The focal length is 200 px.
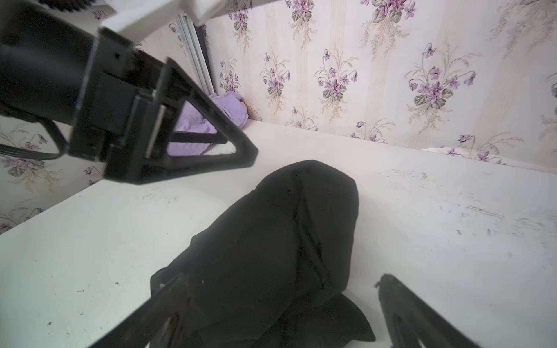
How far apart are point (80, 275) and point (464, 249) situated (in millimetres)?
609

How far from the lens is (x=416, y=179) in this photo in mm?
395

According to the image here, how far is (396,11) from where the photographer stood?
0.42 metres

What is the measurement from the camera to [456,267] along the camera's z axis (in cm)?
26.1

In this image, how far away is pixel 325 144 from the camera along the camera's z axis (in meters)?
0.55

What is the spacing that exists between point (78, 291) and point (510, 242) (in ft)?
2.15

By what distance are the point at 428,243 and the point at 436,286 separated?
61 millimetres

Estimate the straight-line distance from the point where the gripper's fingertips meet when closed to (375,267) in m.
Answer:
0.24

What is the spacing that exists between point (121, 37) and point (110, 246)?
0.42m

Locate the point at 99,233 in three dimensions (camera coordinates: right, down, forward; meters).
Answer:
(-0.378, 0.118, 0.404)

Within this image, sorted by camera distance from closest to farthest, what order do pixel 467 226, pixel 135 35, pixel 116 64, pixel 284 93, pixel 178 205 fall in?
pixel 116 64 < pixel 135 35 < pixel 467 226 < pixel 178 205 < pixel 284 93

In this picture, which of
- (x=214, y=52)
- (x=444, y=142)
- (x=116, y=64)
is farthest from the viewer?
(x=214, y=52)

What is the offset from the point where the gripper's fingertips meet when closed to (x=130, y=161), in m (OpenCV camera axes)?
(-0.077, -0.055, 0.006)

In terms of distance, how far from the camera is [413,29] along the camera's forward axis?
1.359 ft

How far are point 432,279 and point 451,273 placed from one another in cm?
2.7

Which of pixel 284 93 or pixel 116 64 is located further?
pixel 284 93

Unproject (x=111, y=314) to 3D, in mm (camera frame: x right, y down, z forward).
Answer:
(-243, 189, 277)

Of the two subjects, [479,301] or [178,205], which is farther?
[178,205]

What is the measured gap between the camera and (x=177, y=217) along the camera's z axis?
40.8 cm

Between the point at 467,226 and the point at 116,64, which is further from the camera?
the point at 467,226

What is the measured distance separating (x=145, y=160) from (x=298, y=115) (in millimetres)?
599

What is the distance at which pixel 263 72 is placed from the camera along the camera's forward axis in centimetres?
67.5

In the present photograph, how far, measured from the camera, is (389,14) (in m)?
0.42

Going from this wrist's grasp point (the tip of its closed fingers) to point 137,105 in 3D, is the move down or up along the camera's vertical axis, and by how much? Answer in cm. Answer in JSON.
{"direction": "up", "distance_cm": 8.1}

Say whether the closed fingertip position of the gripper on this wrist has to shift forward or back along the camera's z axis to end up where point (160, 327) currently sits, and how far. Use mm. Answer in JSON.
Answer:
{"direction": "back", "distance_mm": 17}

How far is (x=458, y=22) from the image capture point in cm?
37.2

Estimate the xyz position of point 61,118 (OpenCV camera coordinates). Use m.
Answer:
(-0.128, -0.029, 0.113)
